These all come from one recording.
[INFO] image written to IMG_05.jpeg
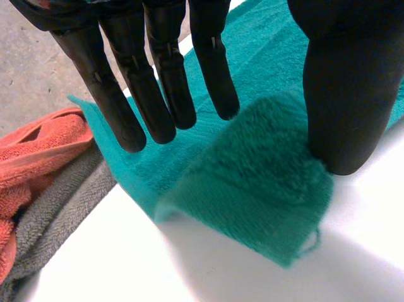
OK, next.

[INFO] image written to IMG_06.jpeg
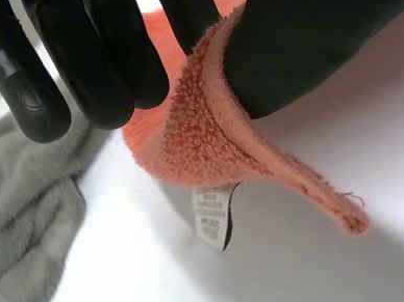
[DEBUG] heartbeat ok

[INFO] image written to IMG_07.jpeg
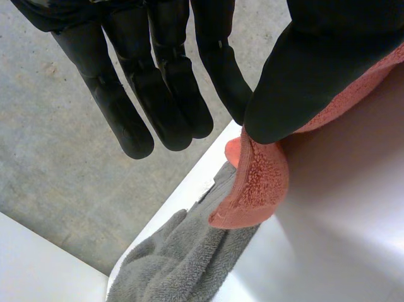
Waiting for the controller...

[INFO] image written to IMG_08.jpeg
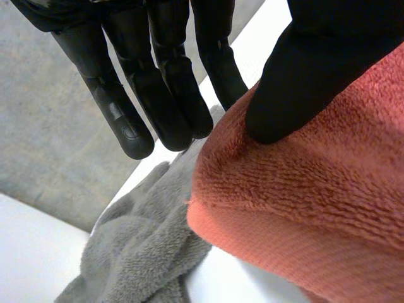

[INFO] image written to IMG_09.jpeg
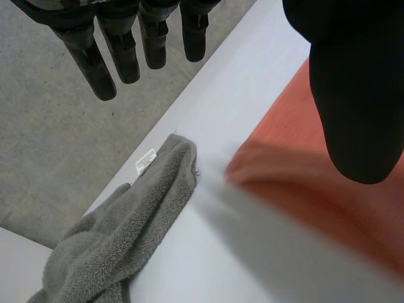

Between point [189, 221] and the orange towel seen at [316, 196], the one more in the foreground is the orange towel seen at [316, 196].
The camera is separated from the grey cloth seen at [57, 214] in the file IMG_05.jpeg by 22 centimeters.
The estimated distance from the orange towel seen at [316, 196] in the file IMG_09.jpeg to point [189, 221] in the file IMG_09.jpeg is 14 centimeters.
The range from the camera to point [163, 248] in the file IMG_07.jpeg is 34 centimeters.
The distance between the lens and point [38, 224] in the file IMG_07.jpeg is 58 centimeters.
